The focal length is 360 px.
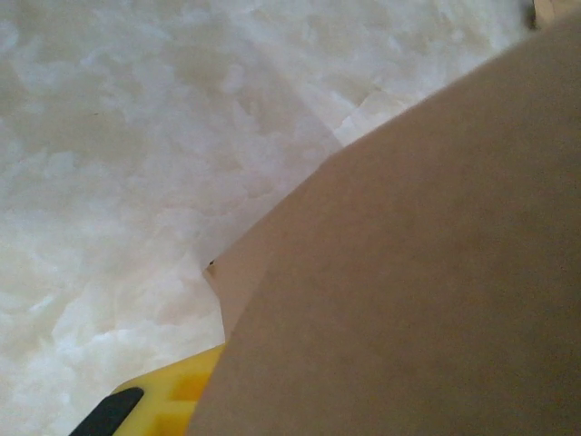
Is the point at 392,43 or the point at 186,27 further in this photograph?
the point at 392,43

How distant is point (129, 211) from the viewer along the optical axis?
23.1 cm

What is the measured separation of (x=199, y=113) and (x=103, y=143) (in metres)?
0.068

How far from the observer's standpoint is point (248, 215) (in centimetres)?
25.4

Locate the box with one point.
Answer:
(427, 272)

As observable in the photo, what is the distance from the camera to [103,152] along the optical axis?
23.2 cm

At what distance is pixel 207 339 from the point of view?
232 mm

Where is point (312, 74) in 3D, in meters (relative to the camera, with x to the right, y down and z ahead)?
(0.023, -0.120, 0.291)

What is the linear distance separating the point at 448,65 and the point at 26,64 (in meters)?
0.345

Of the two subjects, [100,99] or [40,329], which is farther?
[100,99]

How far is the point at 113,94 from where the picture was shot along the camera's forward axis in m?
0.240

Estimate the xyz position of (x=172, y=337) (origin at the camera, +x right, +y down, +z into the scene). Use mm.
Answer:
(-71, 74, 225)

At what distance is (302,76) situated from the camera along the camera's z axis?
0.288m

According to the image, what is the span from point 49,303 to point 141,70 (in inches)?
6.46

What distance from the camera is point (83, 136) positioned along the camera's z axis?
23.0 centimetres

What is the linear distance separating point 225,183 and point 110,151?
0.078 m

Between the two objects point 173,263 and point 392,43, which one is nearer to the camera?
point 173,263

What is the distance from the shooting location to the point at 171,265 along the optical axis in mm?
233
